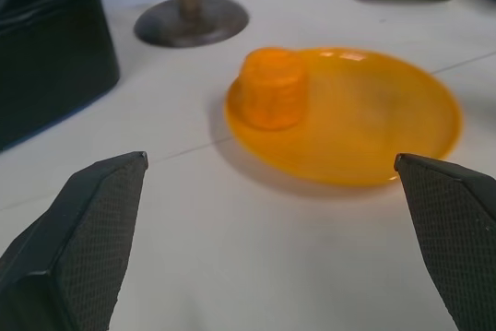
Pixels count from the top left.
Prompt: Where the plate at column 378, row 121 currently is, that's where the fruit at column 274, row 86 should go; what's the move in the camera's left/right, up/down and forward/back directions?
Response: Right by 9.1 cm, down by 2.6 cm and forward by 2.5 cm.

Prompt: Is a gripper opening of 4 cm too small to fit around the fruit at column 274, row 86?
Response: Yep.

